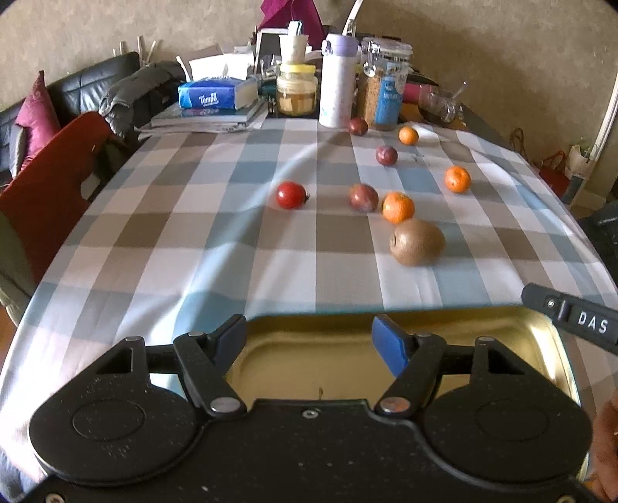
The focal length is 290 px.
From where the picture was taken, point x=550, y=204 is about 42.2 cm away.
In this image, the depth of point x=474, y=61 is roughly 123.9 cm.
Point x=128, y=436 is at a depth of 4.2 cm.
